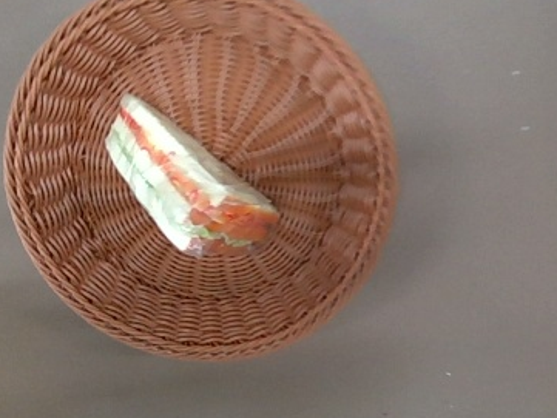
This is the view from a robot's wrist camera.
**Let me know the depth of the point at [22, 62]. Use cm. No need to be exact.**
48 centimeters

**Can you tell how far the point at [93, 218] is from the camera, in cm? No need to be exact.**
50 centimeters

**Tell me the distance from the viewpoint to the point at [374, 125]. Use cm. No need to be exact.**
44 centimeters

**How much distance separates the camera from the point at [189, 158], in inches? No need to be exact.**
16 inches

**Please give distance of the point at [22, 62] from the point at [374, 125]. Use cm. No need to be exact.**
28 centimeters

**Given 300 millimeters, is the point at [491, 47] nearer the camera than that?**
No

